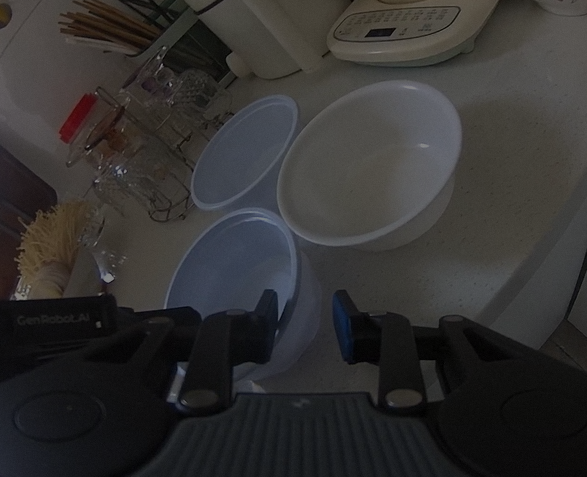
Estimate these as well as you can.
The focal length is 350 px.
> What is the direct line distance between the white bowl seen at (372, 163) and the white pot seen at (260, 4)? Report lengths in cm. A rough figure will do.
18 cm
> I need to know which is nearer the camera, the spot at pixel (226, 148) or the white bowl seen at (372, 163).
the white bowl seen at (372, 163)
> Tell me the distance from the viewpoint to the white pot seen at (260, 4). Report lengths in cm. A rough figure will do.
27 cm
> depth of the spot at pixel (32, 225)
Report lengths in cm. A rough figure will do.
41 cm
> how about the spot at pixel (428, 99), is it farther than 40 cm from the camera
no
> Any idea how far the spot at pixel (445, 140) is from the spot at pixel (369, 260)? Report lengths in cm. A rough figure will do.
9 cm
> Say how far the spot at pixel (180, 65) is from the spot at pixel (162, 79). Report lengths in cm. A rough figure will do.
13 cm
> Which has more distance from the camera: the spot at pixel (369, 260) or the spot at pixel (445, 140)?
the spot at pixel (369, 260)
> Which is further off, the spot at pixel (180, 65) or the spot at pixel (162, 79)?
the spot at pixel (180, 65)
